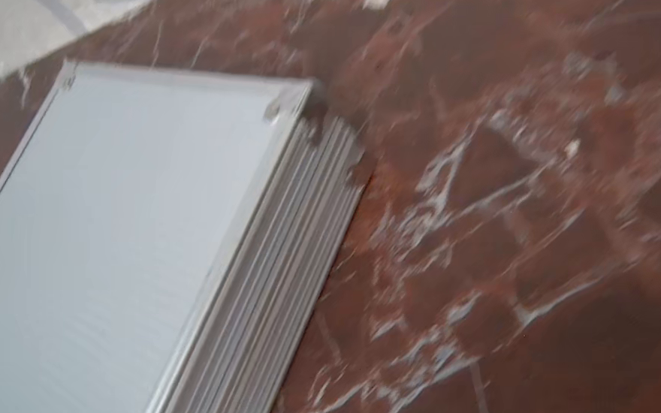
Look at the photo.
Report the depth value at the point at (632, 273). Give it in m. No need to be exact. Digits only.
0.18
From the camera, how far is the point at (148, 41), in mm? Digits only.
449
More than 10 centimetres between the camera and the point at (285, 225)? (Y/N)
Y.
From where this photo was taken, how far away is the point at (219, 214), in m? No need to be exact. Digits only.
0.22
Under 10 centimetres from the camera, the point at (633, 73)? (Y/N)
N.
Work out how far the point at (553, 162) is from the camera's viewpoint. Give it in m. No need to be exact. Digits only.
0.22
